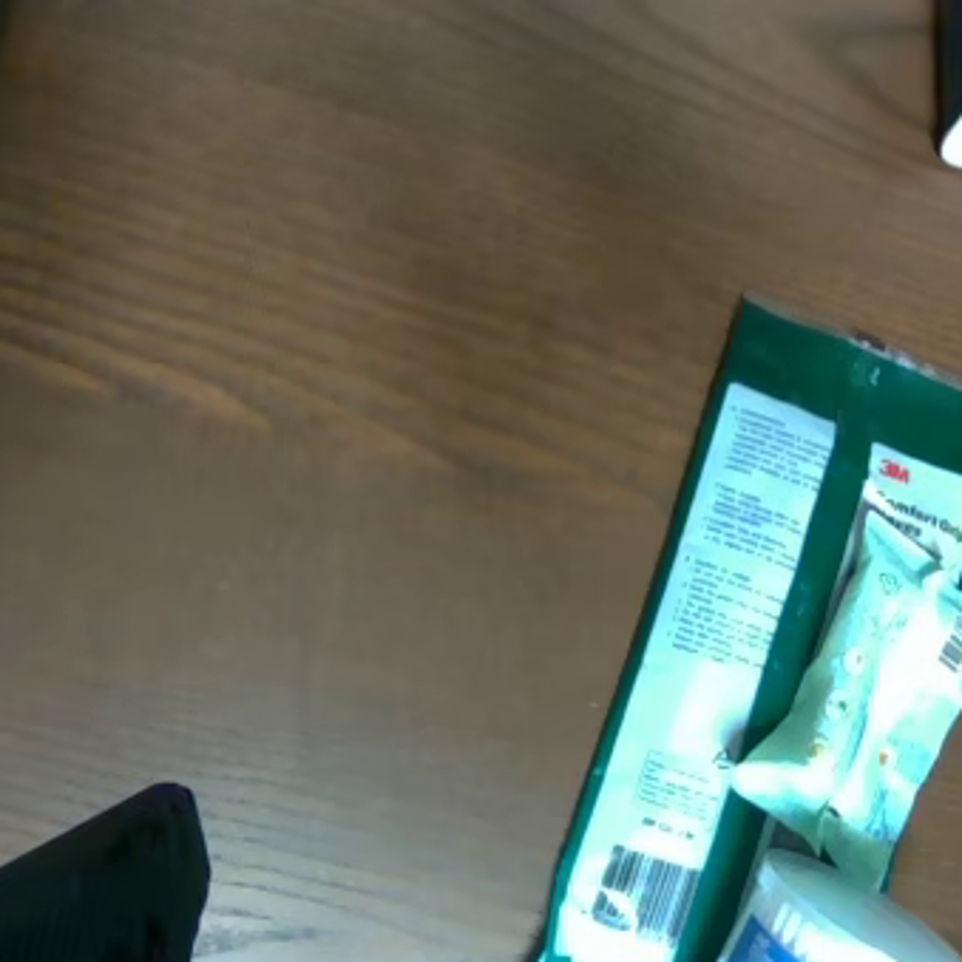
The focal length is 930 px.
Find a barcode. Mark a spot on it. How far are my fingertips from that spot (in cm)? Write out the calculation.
Where the fingertips would meet: pixel (604, 838), depth ≈ 9.5 cm
Barcode: pixel (648, 883), depth ≈ 36.2 cm
Forward = object depth - fingertip depth = 36.2 - 9.5 = 26.7 cm
Right of the fingertips ≈ 1.4 cm
Down from the fingertips ≈ 11.2 cm
Total distance = √(forward² + right² + down²) = √(26.7² + 1.4² + 11.2²) = 29.0 cm
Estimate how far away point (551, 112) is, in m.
0.41
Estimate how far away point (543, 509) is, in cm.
38.6
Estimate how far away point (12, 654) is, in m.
0.34
